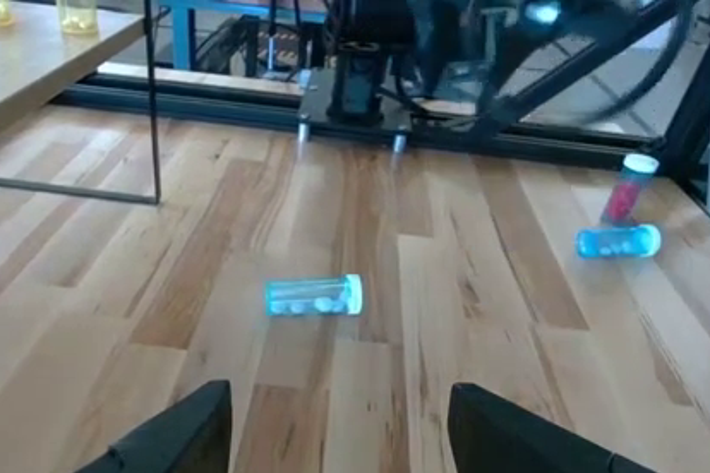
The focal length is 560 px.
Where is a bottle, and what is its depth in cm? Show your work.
Location: (607, 240)
Edges: (576, 242), (660, 240)
Apparent size = √((660 - 576)² + (242 - 240)²) = 84 px
Real size ≈ 6.9 cm
Depth = focal length × real size / apparent size = 560 × 6.9 / 84 = 46.0 cm
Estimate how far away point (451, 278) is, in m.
0.42
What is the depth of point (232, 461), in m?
0.28
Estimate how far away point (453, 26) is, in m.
0.55
